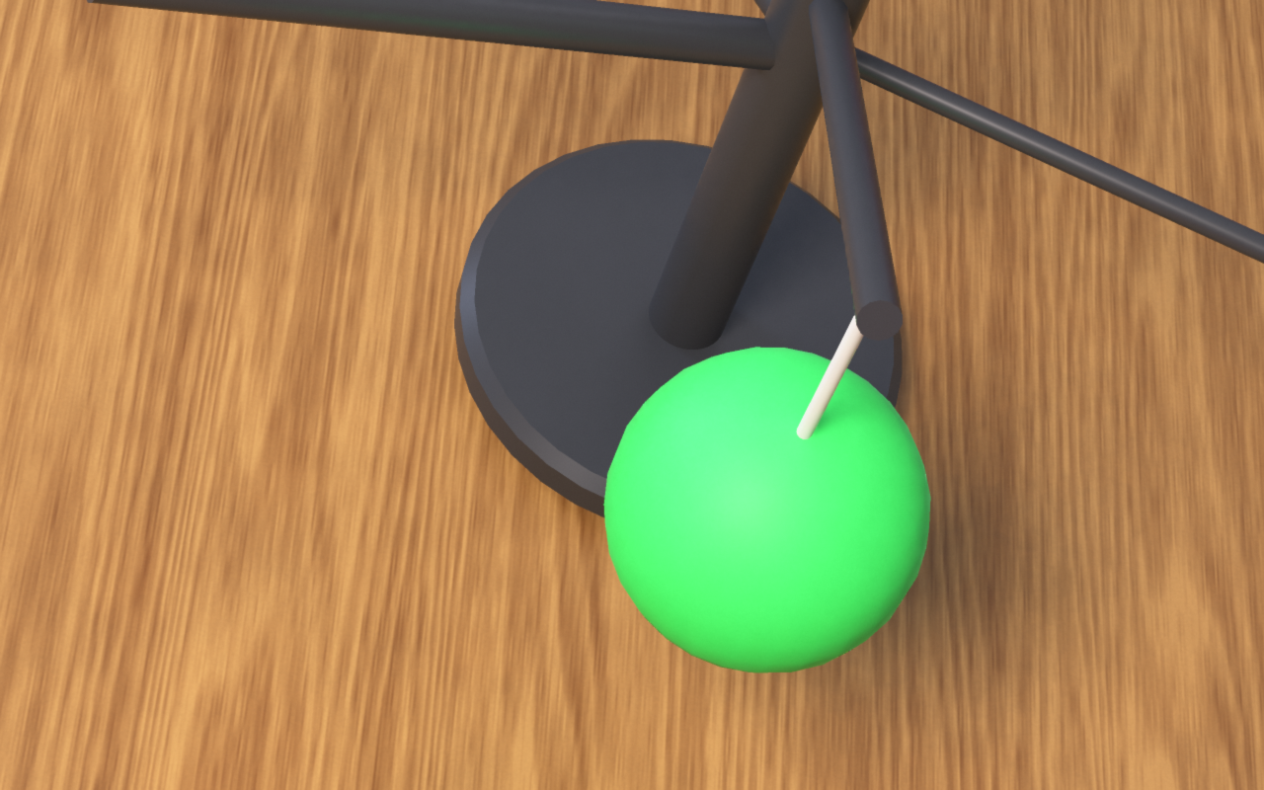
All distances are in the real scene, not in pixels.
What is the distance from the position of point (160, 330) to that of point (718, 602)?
0.665ft

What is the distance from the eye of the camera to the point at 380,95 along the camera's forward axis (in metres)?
0.756

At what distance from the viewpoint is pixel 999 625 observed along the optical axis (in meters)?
0.713

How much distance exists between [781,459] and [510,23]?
11.1 centimetres

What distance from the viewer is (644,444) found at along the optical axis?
56.6 centimetres

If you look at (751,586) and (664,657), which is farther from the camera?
(664,657)

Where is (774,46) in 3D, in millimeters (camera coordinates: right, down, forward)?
(30, -72, 628)

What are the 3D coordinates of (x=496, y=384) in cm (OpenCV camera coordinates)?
(-3.2, -0.2, 70.2)

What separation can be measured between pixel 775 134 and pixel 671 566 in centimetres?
12.7

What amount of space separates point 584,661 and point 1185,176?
22.8cm

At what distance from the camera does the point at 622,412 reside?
70.5cm

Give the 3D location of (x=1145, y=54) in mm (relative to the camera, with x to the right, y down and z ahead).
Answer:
(139, -92, 819)

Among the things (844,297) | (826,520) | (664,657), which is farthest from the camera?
(844,297)

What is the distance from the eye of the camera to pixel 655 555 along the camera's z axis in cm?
56.0

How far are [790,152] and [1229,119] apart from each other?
20.4 centimetres

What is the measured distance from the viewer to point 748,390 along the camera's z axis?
56.1 cm

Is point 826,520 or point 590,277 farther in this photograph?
point 590,277

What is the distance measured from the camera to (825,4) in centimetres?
60.7

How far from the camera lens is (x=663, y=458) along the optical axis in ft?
1.838

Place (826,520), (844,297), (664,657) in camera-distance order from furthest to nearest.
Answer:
(844,297) → (664,657) → (826,520)

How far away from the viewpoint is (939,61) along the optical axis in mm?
802

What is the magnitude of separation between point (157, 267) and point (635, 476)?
19.3 cm
